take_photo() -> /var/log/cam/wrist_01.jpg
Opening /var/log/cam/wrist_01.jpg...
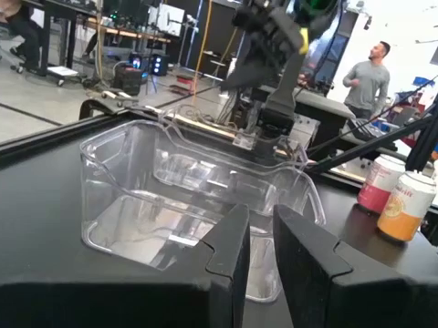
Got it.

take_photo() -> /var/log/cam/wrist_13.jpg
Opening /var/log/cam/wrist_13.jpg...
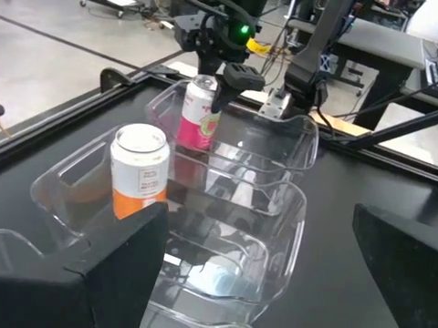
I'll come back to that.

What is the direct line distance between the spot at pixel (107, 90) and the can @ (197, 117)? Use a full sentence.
In the real scene, the spot at pixel (107, 90) and the can @ (197, 117) are separated by 0.34 meters, point to point.
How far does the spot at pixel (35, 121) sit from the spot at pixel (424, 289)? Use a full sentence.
Going straight from the spot at pixel (424, 289) to the spot at pixel (35, 121) covers 2.44 meters.
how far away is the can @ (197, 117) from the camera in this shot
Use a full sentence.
The can @ (197, 117) appears at a camera distance of 0.50 meters.
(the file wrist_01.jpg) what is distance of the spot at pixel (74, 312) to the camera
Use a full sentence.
Looking through the camera, the spot at pixel (74, 312) is about 0.04 meters away.
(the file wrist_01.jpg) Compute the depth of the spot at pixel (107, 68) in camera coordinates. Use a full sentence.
The spot at pixel (107, 68) lies at roughly 4.45 meters from the camera.
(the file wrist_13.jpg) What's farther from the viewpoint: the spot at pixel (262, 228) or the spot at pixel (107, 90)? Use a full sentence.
Of the spot at pixel (262, 228) and the spot at pixel (107, 90), the one with the larger depth is the spot at pixel (107, 90).
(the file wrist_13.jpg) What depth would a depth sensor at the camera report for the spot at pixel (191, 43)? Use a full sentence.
Looking through the camera, the spot at pixel (191, 43) is about 0.41 meters away.
